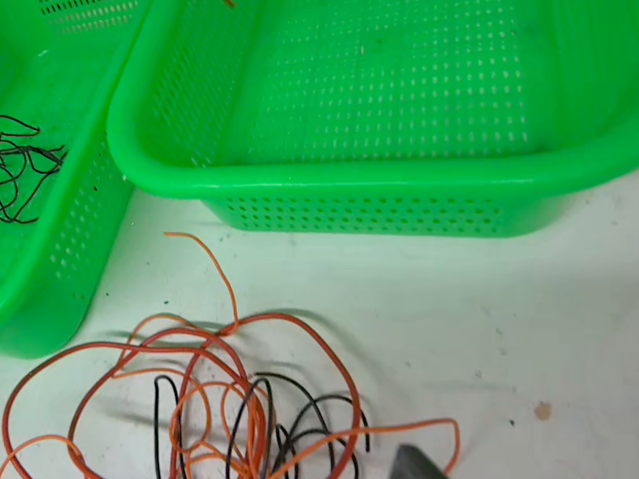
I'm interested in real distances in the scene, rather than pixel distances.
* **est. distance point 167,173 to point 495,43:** 0.240 m
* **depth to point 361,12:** 0.423 m
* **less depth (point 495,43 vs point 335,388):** point 335,388
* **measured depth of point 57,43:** 0.498 m
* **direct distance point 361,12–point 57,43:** 0.316 m
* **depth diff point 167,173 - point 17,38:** -0.229 m
